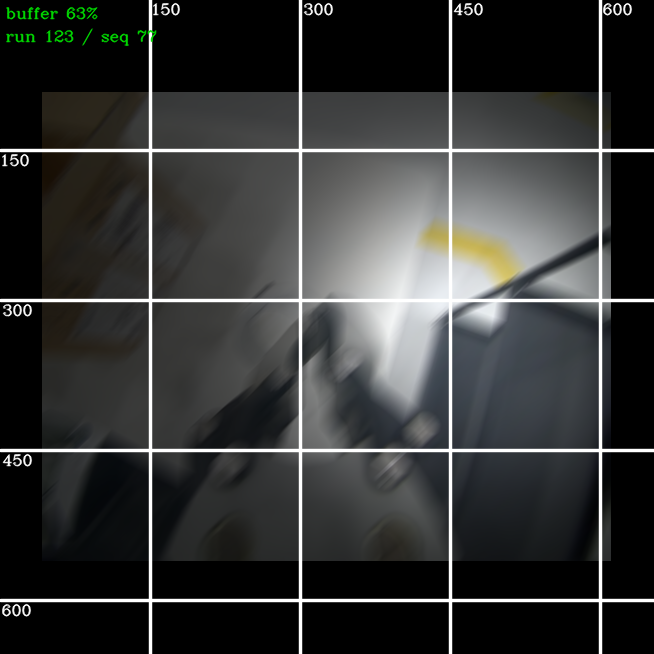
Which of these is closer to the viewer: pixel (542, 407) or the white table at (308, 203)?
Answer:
The white table at (308, 203)
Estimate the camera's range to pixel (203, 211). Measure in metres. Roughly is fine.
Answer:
Roughly 0.35 metres
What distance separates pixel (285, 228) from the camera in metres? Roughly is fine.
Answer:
Roughly 0.34 metres
